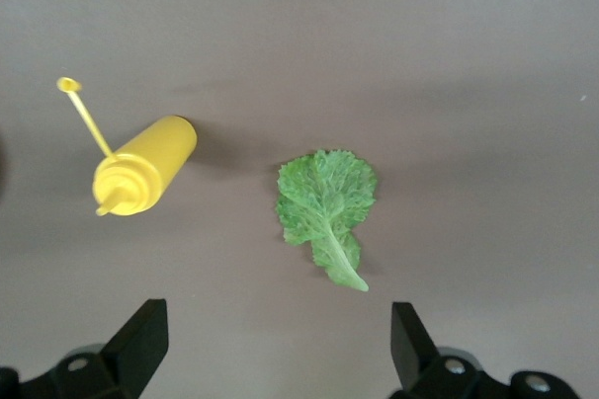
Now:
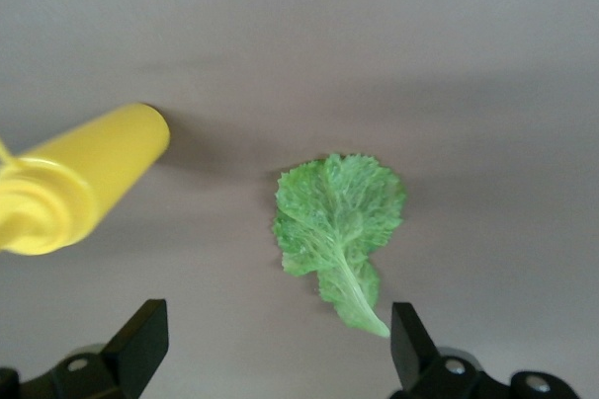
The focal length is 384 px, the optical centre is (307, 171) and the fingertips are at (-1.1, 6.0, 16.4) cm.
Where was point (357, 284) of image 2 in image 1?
[342, 251]
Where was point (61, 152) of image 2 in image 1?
[137, 149]
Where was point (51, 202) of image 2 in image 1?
[139, 181]
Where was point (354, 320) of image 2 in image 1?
[340, 278]
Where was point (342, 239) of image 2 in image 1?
[329, 215]
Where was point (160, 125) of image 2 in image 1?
[190, 132]
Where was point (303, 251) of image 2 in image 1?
[300, 226]
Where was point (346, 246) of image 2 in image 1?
[332, 221]
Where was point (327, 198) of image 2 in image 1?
[317, 183]
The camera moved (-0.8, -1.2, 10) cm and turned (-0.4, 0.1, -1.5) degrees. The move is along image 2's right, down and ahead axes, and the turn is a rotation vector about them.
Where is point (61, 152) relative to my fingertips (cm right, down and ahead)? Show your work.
Same point in image 1: (137, 149)
Lens distortion: small
Corrected for the turn = (137, 149) rotated by (0.4, -0.1, 1.5) degrees = (137, 142)
Shift in x = 137 - 61 = 76 px
Pixels from centre = 137 - 307 = -170 px
Depth = (focal length * move right - pixels from centre * move ahead) / shift = (384 * (-0.8) - (-170) * 10) / 76 = (-307.2 - (-1700)) / 76 = 1392.8 / 76 = 18.3 cm
Right of the camera ~ -11.9 cm
Down from the camera ~ -0.9 cm
From the fingertips = (right, down, depth) - fingertips = (-11.9, -0.9, 18.3) - (-1.1, 6.0, 16.4) = (-10.8, -6.9, 1.9) cm
Between the fingers? no
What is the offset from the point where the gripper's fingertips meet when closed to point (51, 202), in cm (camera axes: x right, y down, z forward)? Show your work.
Same point in image 1: (139, 181)
Lens distortion: small
Corrected for the turn = (139, 181) rotated by (0.4, -0.1, 1.5) degrees = (138, 174)
Shift in x = 138 - 51 = 87 px
Pixels from centre = 138 - 307 = -169 px
Depth = (focal length * move right - pixels from centre * move ahead) / shift = (384 * (-0.8) - (-169) * 10) / 87 = (-307.2 - (-1690)) / 87 = 1382.8 / 87 = 15.9 cm
Right of the camera = (x - centre x) * depth / focal length = (51 - 307) * 15.9 / 384 = -10.6 cm
Down from the camera = (y - centre y) * depth / focal length = (202 - 171) * 15.9 / 384 = 1.3 cm
From the fingertips = (right, down, depth) - fingertips = (-10.6, 1.3, 15.9) - (-1.1, 6.0, 16.4) = (-9.5, -4.7, -0.5) cm
Between the fingers? no
